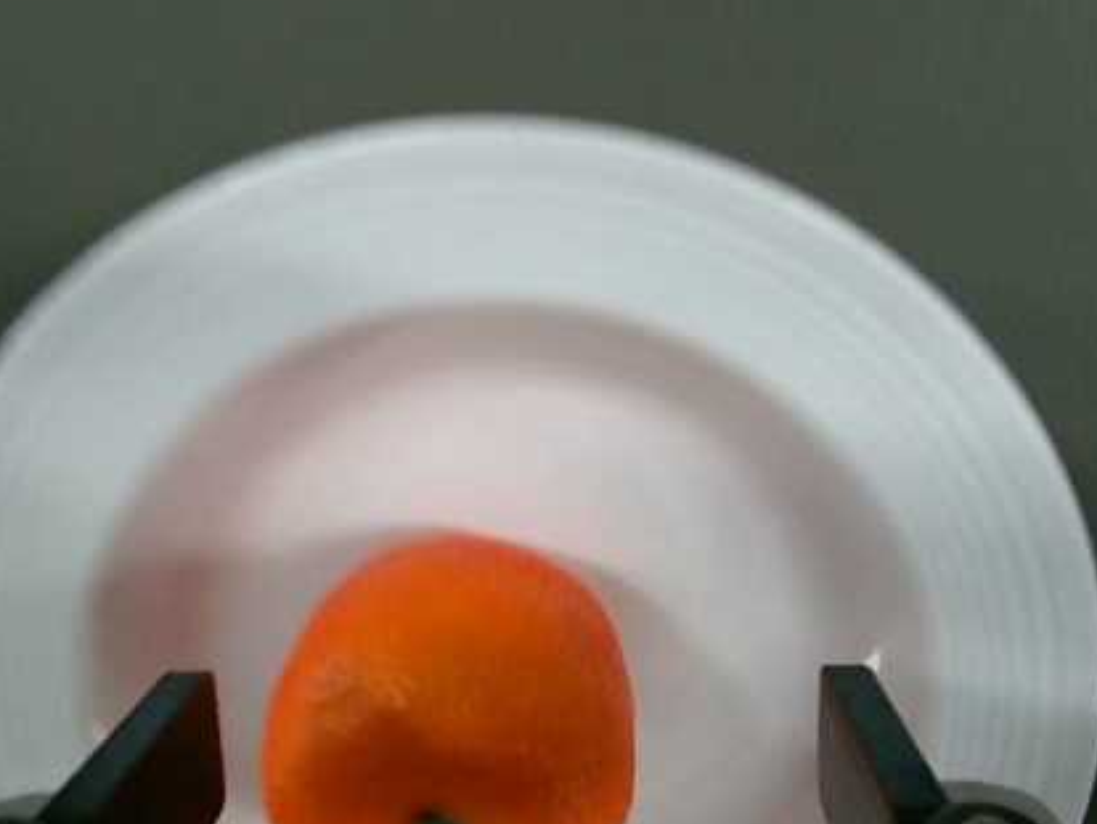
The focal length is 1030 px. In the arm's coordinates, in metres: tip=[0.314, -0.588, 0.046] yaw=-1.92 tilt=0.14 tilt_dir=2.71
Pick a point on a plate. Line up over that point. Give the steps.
Plate: at (584, 343)
Spot straight below the gripper: (523, 735)
Gap right in the image ≈ 0.010 m
Gap up in the image ≈ 0.055 m
Image right, in the arm's axes = (cos(yaw), sin(yaw)) = (cos(-1.92), sin(-1.92)) = (-0.342, -0.940)
Image up, in the arm's axes = (-sin(yaw), cos(yaw)) = (0.940, -0.342)
Move = gap right × image right + gap up × image up = 0.010 × (-0.342, -0.940) + 0.055 × (0.940, -0.342) = (0.048, -0.028) m
Target = tip + move = (0.314, -0.588) + (0.048, -0.028) = (0.362, -0.616) m
Distance to move = √(0.048² + (-0.028)²) = 0.056 m
Lined up to begin with (within 0.02 m)? 0.056 ≥ 0.02, so no
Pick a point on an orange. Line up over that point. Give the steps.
Orange: at (449, 745)
Spot straight below the gripper: (523, 735)
Gap right in the image ≈ -0.011 m
Gap up in the image ≈ 0.003 m
Image right, in the arm's axes = (cos(yaw), sin(yaw)) = (cos(-1.92), sin(-1.92)) = (-0.342, -0.940)
Image up, in the arm's axes = (-sin(yaw), cos(yaw)) = (0.940, -0.342)
Move = gap right × image right + gap up × image up = -0.011 × (-0.342, -0.940) + 0.003 × (0.940, -0.342) = (0.007, 0.009) m
Target = tip + move = (0.314, -0.588) + (0.007, 0.009) = (0.321, -0.579) m
Distance to move = √(0.007² + 0.009²) = 0.011 m
Lined up to begin with (within 0.02 m)? 0.011 < 0.02, so yes
